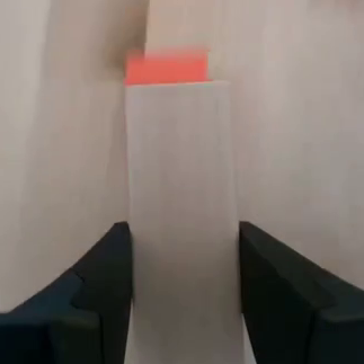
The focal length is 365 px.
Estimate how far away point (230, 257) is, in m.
0.097
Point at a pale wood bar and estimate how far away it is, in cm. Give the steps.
Location: (182, 196)
Opposite edges: (129, 213), (236, 213)
Size in pixels = 236 - 129 = 107 px
Actual size: about 2.9 cm
Depth = focal length * actual size / size in pixels = 365 * 2.9 / 107 = 9.9 cm
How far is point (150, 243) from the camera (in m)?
0.099
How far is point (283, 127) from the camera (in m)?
0.147
